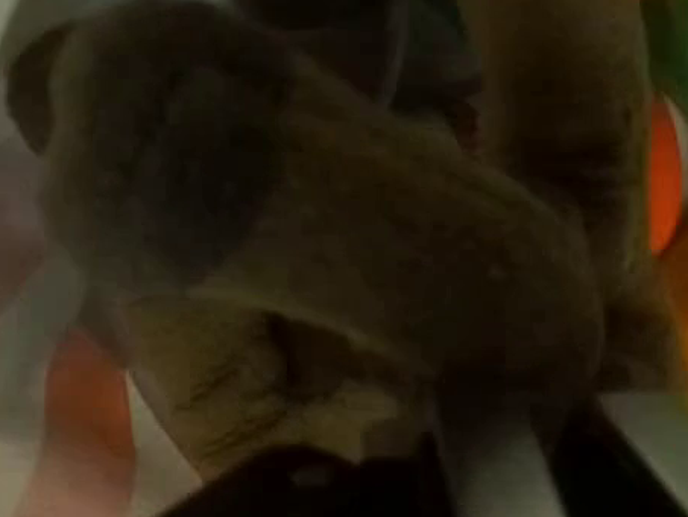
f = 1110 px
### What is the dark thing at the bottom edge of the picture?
Probably part of the gripper

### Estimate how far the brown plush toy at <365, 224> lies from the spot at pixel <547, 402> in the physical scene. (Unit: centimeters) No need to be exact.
3

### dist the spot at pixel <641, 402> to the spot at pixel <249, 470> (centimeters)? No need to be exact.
5

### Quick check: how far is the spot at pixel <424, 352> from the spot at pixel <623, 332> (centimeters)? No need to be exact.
3

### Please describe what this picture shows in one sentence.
A dim, blurry close-up shows a soft-looking brown object, possibly a plush toy, filling most of the view, with dark gripper parts at the bottom and patches of orange and white around it.

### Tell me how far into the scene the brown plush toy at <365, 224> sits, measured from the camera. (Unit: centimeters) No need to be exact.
11

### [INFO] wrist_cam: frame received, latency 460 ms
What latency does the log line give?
460 ms

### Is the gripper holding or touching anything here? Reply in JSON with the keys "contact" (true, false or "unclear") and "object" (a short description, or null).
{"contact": "unclear", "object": "soft-looking brown object right next to the gripper"}

